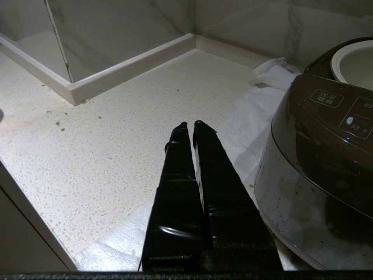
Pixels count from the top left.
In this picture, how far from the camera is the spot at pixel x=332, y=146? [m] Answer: ~0.185 meters
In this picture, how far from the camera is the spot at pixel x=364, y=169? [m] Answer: ~0.171 meters
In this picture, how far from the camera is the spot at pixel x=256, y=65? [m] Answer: ~0.665 meters
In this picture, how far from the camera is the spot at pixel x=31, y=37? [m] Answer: ~0.551 meters
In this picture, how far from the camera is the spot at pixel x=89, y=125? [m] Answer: ~0.498 meters
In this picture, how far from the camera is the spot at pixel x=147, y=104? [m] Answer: ~0.553 meters
